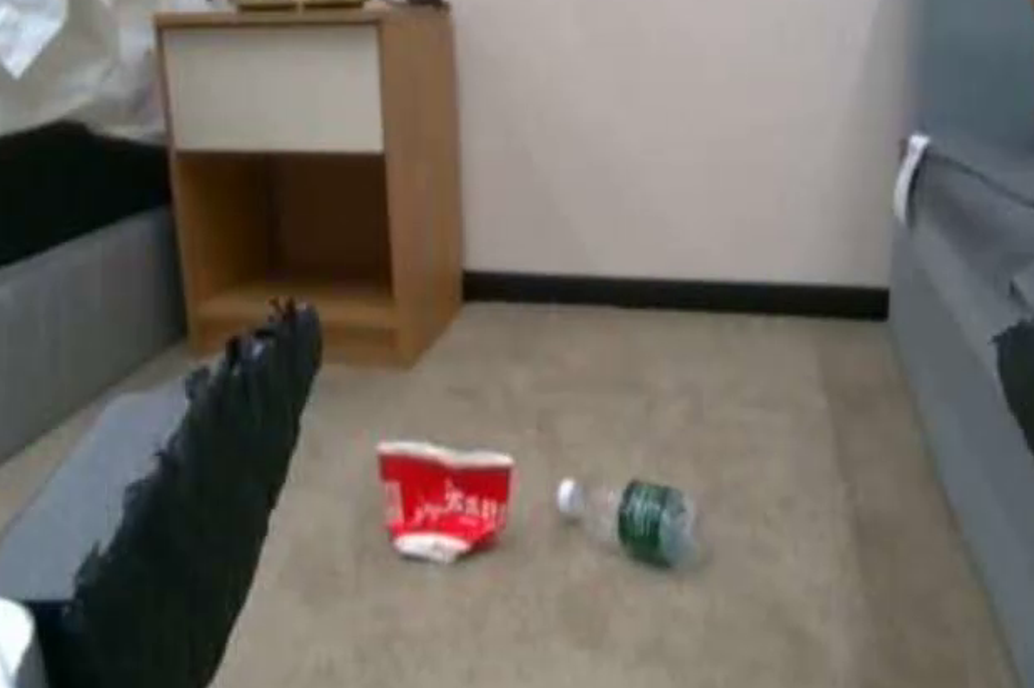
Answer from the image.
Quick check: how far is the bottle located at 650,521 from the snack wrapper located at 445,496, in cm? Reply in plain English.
As the crow flies, the bottle located at 650,521 to the snack wrapper located at 445,496 is 23.4cm.
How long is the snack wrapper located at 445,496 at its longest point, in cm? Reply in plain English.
A ruler laid along the snack wrapper located at 445,496 would read about 15.0cm.
